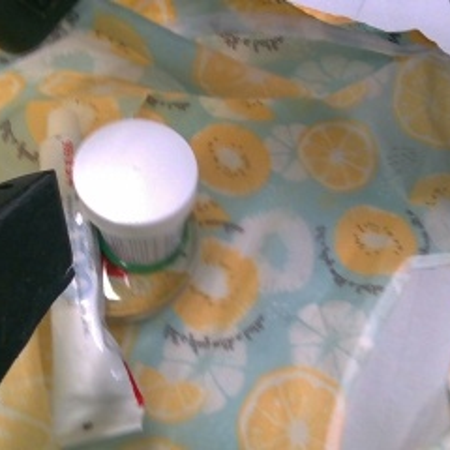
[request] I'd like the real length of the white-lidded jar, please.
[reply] Around 0.058 metres.
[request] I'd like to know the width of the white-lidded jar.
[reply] Around 0.038 metres.
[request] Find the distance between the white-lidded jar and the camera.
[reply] Around 0.134 metres.
